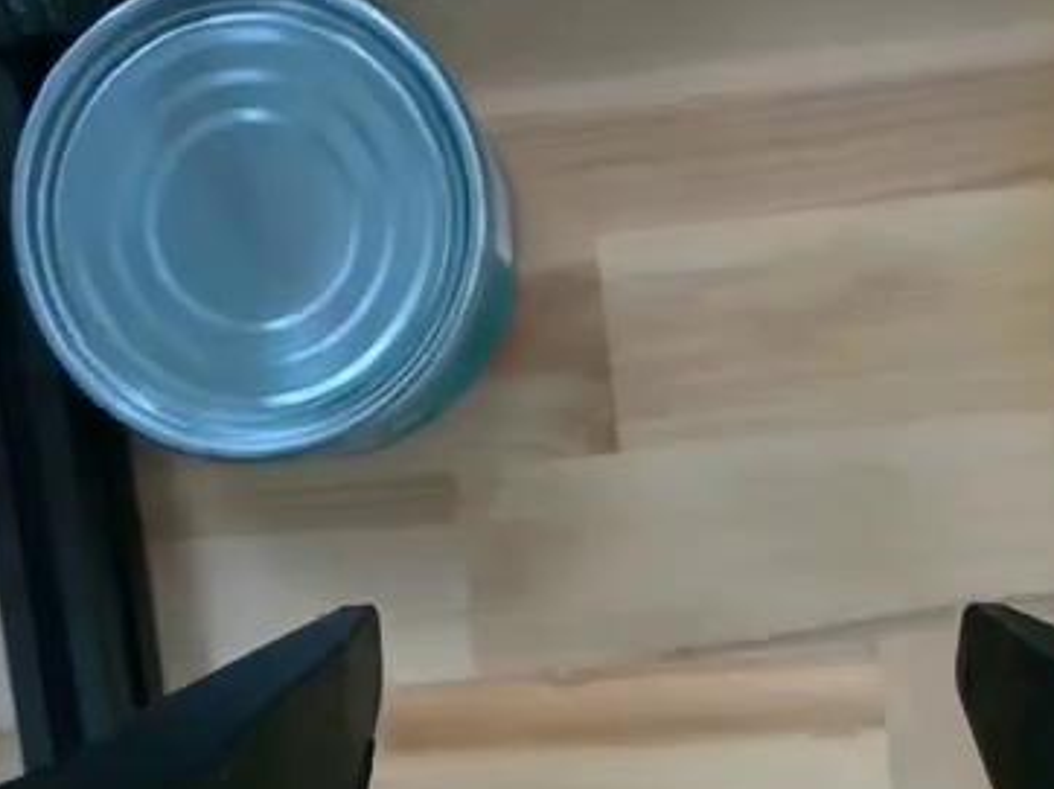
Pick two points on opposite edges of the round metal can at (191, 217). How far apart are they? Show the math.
Real size: about 8.4 cm
Opposite edges: (12, 234), (505, 189)
Size in pixels = sqrt((505 - 12)^2 + (234 - 189)^2) = 495 px
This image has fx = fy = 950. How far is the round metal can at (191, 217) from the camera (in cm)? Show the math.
Distance from the camera = focal length * real size / size in pixels = 950 * 8.4 / 495 = 16.1 cm
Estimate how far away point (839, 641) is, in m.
0.191
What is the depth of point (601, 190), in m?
0.187
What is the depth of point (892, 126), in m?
0.184
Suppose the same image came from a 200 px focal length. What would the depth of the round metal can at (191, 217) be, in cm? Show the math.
Distance from the camera = focal length * real size / size in pixels = 200 * 8.4 / 495 = 3.4 cm
